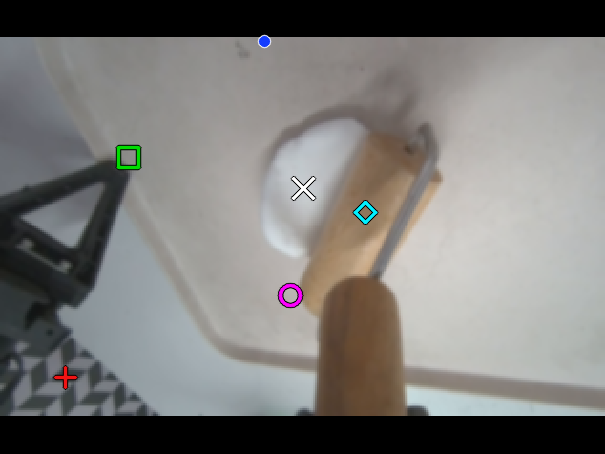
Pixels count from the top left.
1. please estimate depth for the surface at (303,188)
7.0 in
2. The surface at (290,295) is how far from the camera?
9.6 in
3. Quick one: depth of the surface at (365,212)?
5.4 in
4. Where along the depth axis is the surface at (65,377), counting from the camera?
19.8 in
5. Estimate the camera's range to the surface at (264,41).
6.1 in
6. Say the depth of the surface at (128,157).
8.9 in
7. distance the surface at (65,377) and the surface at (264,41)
22.6 in
